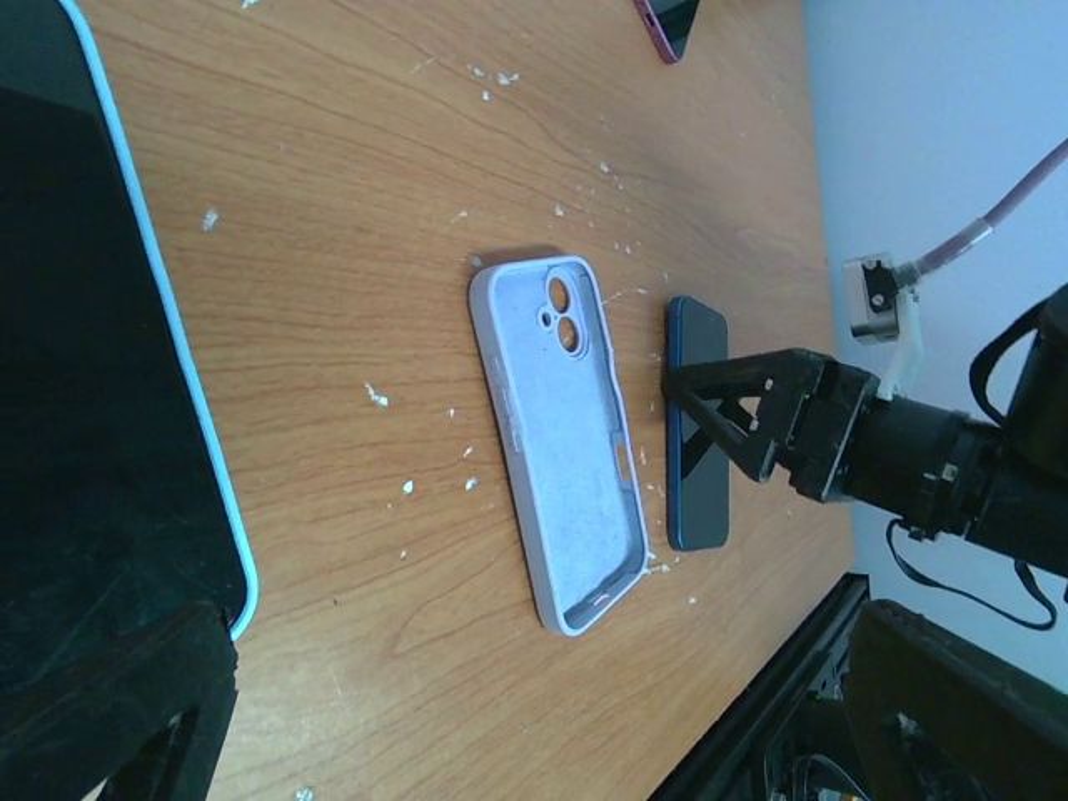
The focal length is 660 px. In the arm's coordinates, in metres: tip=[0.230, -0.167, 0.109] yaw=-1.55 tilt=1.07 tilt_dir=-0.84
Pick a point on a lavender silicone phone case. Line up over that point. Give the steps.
Lavender silicone phone case: at (558, 399)
Spot straight below the gripper: (218, 597)
Error right in the picture ≈ 0.147 m
Error up in the picture ≈ 0.068 m
Picture right, in the arm's axes = (cos(yaw), sin(yaw)) = (cos(-1.55), sin(-1.55)) = (0.021, -1.000)
Picture up, in the arm's axes = (-sin(yaw), cos(yaw)) = (1.000, 0.021)
Move = error right · picture right + error up · picture up = 0.147 · (0.021, -1.000) + 0.068 · (1.000, 0.021) = (0.071, -0.146) m
Target = tip + move = (0.230, -0.167) + (0.071, -0.146) = (0.301, -0.313) m
Distance to move = √(0.071² + (-0.146)²) = 0.162 m
Lined up before moving (within 0.02 m)? 0.162 ≥ 0.02, so no
